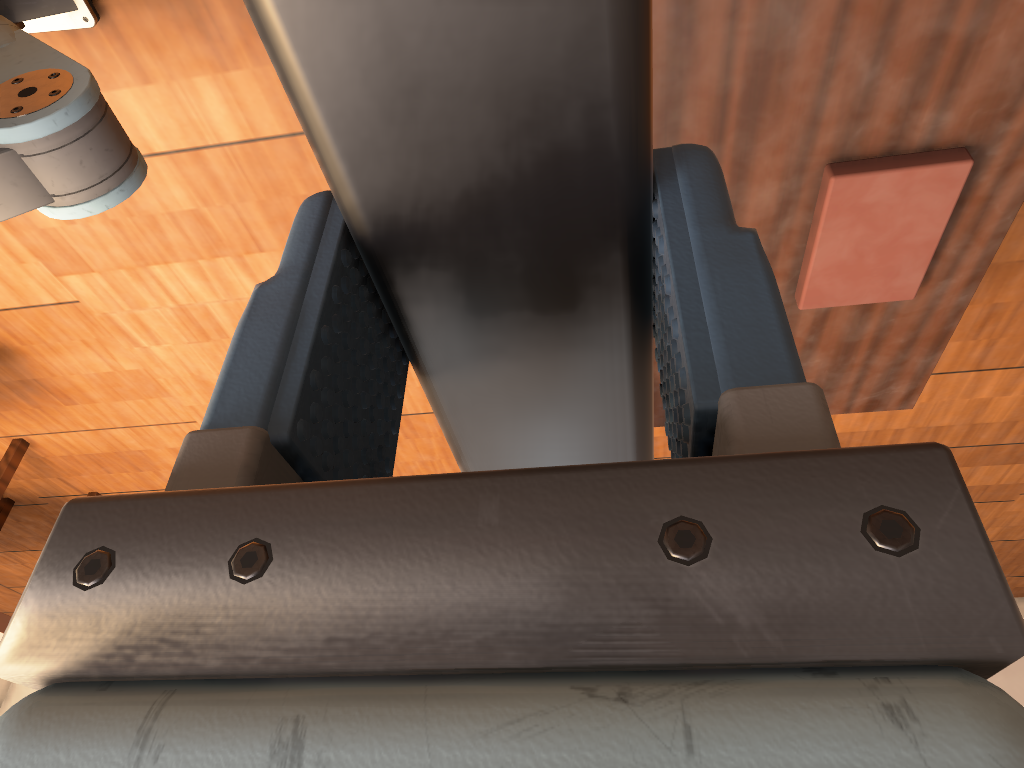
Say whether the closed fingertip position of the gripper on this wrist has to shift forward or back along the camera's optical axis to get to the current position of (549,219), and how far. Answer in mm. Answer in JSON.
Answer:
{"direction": "back", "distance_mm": 25}

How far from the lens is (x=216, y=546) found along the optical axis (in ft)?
0.231

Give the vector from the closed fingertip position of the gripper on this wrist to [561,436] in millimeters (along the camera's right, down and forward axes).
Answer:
(11, 37, 25)

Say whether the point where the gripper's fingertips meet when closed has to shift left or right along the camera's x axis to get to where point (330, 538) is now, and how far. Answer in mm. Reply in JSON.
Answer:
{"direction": "left", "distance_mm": 19}

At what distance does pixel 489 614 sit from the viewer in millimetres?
61

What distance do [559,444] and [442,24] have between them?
0.317 feet

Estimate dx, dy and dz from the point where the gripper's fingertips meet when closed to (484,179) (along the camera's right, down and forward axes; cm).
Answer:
(-0.5, -0.4, -3.1)

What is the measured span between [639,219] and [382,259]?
4.2 centimetres

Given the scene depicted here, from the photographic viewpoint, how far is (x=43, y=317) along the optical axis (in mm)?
1653

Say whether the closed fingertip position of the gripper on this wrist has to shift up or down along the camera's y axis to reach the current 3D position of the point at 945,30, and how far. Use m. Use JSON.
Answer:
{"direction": "up", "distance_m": 0.316}

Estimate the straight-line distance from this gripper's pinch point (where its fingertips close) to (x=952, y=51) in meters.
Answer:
0.755

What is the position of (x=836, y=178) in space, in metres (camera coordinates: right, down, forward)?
(0.363, -0.230, 0.754)

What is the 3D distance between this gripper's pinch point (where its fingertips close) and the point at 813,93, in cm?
71.3

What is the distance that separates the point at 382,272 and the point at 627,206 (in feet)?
0.138

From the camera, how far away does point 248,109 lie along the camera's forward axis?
1.194 m

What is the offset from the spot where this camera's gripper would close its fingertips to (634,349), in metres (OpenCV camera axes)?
(0.023, 0.019, 0.000)

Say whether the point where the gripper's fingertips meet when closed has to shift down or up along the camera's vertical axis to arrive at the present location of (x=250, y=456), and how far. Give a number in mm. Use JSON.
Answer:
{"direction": "down", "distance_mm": 35}

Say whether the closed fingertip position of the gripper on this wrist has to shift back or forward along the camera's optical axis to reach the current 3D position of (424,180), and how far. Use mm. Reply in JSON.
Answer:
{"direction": "back", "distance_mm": 30}

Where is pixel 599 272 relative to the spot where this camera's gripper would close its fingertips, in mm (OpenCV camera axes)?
(14, 7, -16)

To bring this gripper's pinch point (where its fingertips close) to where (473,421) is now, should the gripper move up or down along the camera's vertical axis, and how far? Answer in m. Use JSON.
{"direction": "down", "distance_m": 0.034}
